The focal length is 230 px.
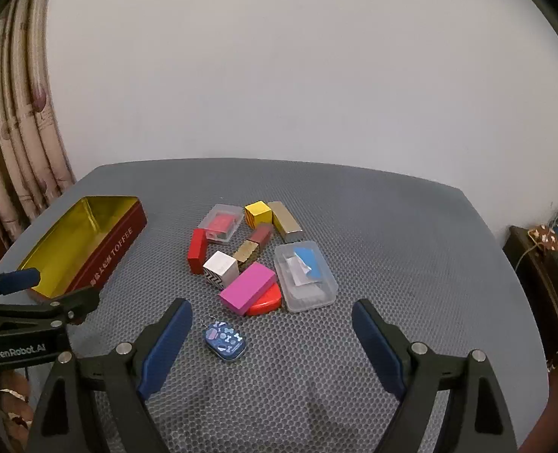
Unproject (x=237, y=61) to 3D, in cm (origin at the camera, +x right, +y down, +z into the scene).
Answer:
(-9.1, -37.2, 42.2)

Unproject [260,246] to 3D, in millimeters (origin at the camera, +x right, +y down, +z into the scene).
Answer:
(-23, 25, 294)

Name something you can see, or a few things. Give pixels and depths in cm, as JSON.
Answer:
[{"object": "tin", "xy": [105, 253], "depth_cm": 25.2}, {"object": "blue keychain tag", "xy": [224, 340], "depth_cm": 19.4}]

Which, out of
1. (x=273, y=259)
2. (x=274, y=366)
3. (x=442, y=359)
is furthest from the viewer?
(x=273, y=259)

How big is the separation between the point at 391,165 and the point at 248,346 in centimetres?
53.3

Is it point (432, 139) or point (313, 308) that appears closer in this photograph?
point (313, 308)

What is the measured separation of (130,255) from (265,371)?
252mm

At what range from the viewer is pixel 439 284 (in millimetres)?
242

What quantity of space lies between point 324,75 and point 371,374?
1.766 feet

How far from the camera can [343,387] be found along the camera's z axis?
165mm

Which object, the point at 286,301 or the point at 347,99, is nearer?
the point at 286,301

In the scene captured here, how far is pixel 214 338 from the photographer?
0.639ft

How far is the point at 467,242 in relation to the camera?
0.974 ft

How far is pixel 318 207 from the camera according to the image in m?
0.37

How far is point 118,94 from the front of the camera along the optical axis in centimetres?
44.0

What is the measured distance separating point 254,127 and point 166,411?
0.56m

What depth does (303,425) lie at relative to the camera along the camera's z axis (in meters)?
0.14

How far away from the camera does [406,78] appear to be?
396 mm
